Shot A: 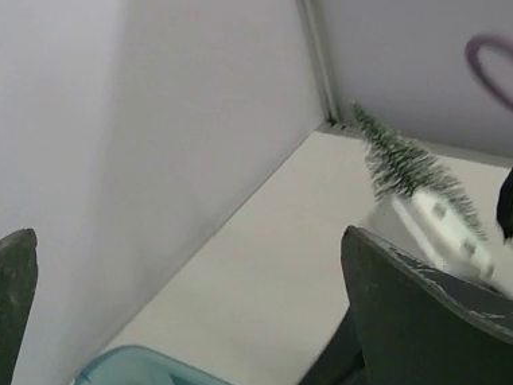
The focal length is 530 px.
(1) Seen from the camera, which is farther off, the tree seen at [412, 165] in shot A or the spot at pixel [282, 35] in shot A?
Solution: spot at pixel [282, 35] in shot A
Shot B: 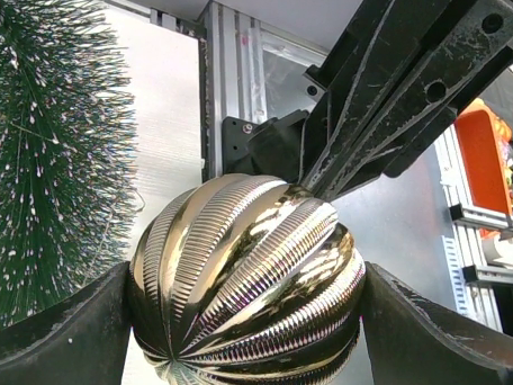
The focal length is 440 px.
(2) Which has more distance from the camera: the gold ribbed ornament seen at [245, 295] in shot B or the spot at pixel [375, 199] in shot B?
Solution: spot at pixel [375, 199] in shot B
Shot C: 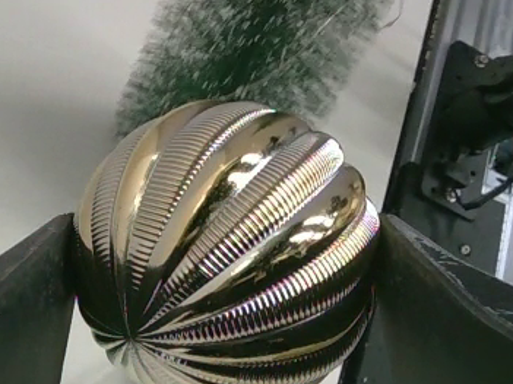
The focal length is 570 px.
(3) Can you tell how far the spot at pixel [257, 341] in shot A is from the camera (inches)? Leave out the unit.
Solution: 31.7
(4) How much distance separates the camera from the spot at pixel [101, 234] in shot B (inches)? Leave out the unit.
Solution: 9.0
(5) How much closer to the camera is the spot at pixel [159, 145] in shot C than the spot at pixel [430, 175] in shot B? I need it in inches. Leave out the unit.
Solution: 29.3
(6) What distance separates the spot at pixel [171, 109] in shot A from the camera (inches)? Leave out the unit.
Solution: 34.6
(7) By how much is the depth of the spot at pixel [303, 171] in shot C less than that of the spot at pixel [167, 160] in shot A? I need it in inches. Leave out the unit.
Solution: 30.5
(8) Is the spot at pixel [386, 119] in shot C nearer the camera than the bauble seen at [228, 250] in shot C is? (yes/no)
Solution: no
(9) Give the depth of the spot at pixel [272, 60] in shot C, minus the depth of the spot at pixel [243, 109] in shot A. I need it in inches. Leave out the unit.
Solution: -28.9
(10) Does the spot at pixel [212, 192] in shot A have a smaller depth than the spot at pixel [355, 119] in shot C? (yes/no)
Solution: no
